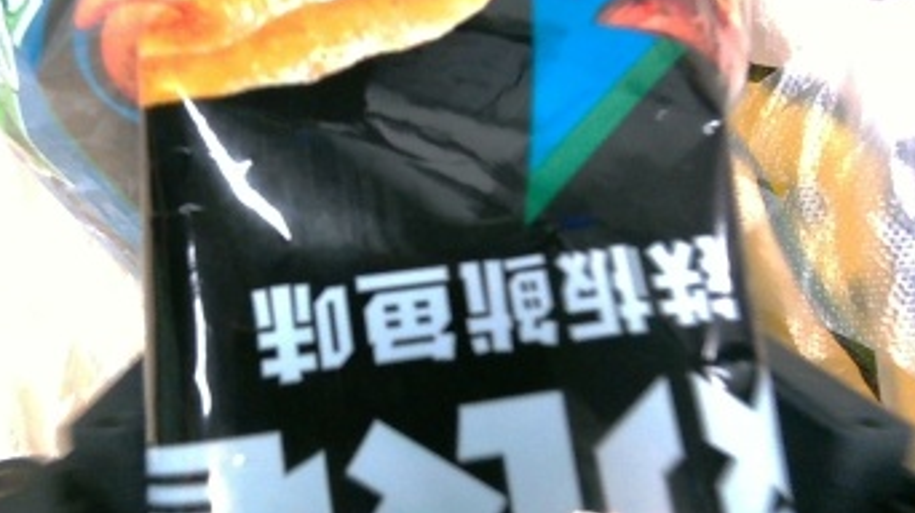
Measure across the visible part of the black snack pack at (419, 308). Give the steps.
True span ≈ 4.1 cm
Endpoints: (152, 311), (746, 306)
Span in the image = sqrt((746 - 152)^2 + (311 - 306)^2) = 594 px
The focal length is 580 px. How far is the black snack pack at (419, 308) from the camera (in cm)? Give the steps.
Distance = focal length * true span / span in the image = 580 * 4.1 / 594 = 4.0 cm
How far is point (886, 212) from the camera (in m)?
0.117
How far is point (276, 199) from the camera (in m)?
0.040
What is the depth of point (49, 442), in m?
0.134
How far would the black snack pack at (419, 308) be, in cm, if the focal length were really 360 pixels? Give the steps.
Distance = focal length * true span / span in the image = 360 * 4.1 / 594 = 2.5 cm
